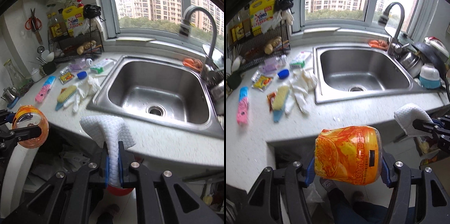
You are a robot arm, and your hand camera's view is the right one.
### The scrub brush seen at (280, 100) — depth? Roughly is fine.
About 26cm.

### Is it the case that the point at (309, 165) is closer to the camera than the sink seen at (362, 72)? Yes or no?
Yes.

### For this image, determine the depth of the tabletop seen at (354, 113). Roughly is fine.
About 27cm.

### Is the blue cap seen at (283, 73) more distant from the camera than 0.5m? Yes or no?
No.

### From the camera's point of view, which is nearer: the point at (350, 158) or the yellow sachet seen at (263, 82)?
The point at (350, 158).

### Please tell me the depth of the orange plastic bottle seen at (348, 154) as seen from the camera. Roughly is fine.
About 8cm.

